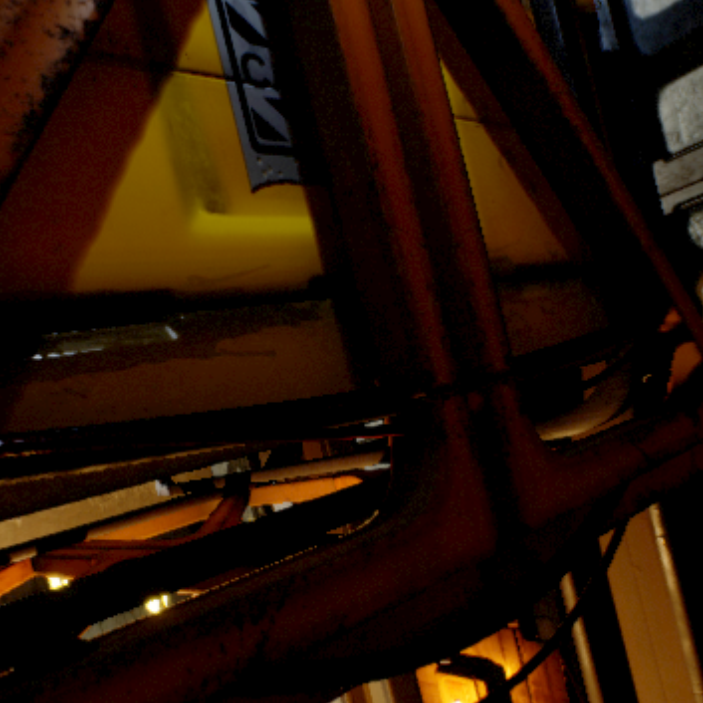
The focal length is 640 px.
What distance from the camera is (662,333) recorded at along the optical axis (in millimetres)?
1786

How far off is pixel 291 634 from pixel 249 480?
7.97 feet

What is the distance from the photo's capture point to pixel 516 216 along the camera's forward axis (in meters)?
1.63

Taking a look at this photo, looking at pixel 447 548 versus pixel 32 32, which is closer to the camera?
pixel 32 32

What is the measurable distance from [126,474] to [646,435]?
1.15 m

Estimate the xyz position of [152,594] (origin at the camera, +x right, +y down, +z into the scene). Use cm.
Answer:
(-41, 50, 122)

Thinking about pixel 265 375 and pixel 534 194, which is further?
pixel 534 194

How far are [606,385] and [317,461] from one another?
127 cm

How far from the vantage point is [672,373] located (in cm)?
184

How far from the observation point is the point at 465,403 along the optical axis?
107 cm

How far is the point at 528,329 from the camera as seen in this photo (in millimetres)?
1556

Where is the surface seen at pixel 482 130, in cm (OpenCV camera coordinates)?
(29, -50, 161)

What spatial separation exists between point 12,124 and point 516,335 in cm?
114

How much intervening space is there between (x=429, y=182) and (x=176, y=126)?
17.1 inches

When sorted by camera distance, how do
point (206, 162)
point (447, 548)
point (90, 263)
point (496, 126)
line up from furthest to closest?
point (496, 126), point (206, 162), point (447, 548), point (90, 263)

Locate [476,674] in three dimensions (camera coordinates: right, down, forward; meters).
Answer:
(1.32, 3.46, 6.60)

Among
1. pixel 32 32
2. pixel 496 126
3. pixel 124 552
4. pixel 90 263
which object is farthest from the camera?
pixel 124 552

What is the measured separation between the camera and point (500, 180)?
162 centimetres

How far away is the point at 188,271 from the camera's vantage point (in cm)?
96

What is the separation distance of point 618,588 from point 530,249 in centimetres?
191

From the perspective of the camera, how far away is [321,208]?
1.18m

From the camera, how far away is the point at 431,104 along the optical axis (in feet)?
3.94

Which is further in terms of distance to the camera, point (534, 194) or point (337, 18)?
point (534, 194)
